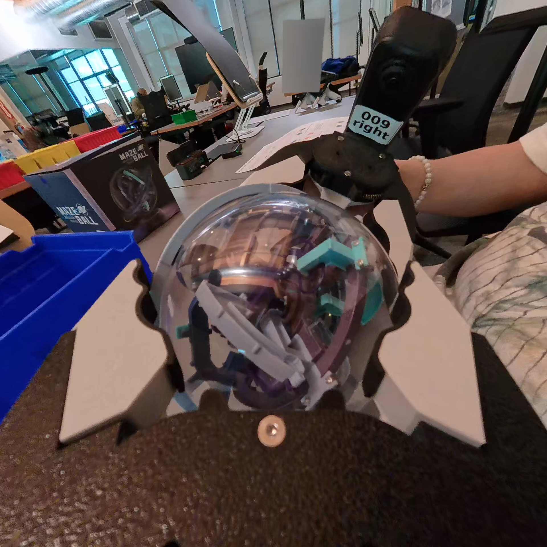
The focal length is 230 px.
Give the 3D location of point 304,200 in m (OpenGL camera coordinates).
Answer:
(0.017, 0.041, -0.130)

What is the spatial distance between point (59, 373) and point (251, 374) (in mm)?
74

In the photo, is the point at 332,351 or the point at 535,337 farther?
the point at 535,337

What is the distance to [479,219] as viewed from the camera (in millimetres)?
338

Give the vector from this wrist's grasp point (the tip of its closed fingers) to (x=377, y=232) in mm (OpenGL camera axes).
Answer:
(83, 18, -31)

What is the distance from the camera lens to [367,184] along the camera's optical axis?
18.9 centimetres

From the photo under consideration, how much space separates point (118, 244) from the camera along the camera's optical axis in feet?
0.983

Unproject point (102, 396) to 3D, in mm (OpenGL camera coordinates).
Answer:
(-45, -32, -60)

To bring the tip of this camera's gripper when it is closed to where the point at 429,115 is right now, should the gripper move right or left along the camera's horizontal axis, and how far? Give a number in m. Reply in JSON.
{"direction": "right", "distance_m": 0.484}

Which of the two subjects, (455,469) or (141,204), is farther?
(141,204)

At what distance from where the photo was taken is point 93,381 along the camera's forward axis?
0.208 ft

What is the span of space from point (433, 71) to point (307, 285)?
14.8 centimetres

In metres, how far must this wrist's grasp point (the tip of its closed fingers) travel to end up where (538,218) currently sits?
0.266

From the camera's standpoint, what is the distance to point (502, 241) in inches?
8.68

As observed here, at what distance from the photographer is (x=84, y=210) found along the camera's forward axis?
43.0 centimetres

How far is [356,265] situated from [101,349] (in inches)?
4.28

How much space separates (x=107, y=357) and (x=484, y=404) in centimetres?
10.5

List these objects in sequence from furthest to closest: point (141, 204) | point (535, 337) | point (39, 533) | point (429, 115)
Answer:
point (429, 115), point (141, 204), point (535, 337), point (39, 533)

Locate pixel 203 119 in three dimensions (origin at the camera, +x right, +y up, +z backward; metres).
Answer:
(-0.868, 1.921, -2.858)

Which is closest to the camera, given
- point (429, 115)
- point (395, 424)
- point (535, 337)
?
point (395, 424)

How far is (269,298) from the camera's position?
111 mm

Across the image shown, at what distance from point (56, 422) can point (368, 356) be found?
12.1 centimetres

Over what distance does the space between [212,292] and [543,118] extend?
395.4cm

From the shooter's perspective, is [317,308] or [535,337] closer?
[317,308]

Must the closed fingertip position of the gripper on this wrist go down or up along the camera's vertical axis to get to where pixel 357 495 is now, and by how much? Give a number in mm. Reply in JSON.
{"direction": "down", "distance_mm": 54}

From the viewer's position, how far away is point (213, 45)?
964mm

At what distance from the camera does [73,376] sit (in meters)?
0.064
